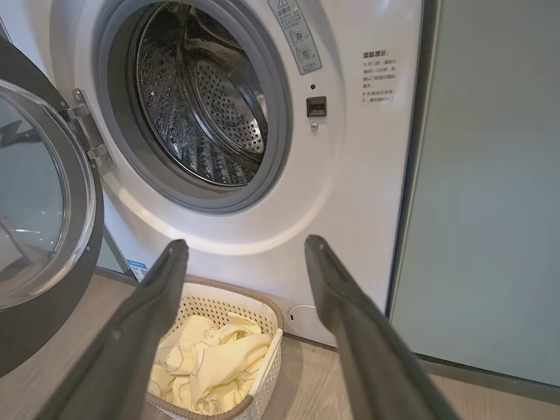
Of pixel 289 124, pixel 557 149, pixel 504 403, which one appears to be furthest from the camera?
pixel 504 403

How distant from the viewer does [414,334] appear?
462 millimetres

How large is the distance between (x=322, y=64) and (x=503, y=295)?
346mm

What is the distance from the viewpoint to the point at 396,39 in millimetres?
252

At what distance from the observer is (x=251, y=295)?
531 mm

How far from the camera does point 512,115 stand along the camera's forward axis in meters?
0.260

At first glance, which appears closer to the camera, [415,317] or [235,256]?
[415,317]

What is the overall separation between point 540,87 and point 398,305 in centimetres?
31.0

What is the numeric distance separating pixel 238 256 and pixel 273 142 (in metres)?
0.228

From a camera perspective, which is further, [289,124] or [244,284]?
[244,284]

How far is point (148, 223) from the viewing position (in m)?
0.535

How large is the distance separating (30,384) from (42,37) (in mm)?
728

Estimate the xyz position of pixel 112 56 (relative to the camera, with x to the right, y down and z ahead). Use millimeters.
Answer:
(-239, -221, 377)

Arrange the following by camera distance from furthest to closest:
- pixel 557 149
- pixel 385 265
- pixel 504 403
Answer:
pixel 504 403, pixel 385 265, pixel 557 149

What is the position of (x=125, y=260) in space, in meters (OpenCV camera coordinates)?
(-0.400, 0.132, 0.691)

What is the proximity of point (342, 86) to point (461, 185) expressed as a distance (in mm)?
157

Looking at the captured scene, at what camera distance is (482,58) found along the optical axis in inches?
9.55

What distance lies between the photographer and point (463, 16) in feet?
0.757

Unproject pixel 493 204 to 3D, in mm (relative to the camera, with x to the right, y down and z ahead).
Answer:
(215, -6, 308)

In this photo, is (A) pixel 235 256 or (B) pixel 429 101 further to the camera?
(A) pixel 235 256

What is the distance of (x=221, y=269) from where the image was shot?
0.541 m

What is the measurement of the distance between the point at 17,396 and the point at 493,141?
95.9 cm

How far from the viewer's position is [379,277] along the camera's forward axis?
1.360ft
